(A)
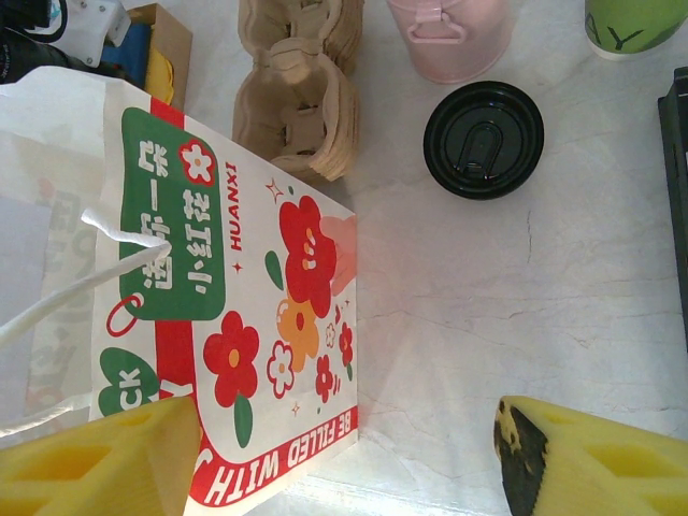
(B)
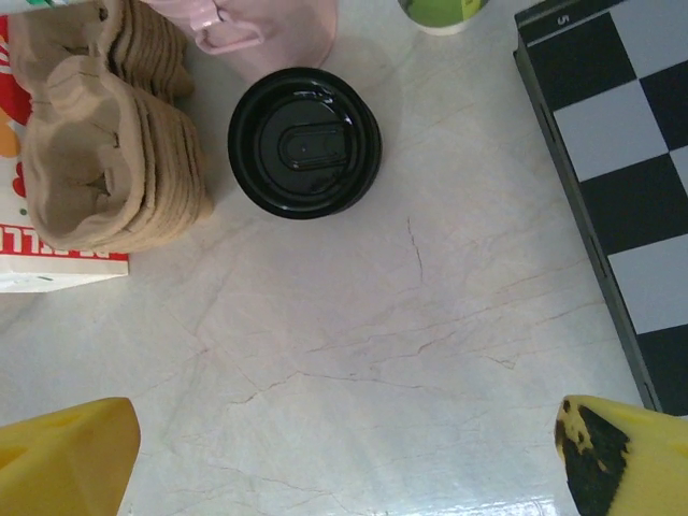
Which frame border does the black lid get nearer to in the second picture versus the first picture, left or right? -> Left
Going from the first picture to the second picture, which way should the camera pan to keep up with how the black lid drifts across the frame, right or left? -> Left
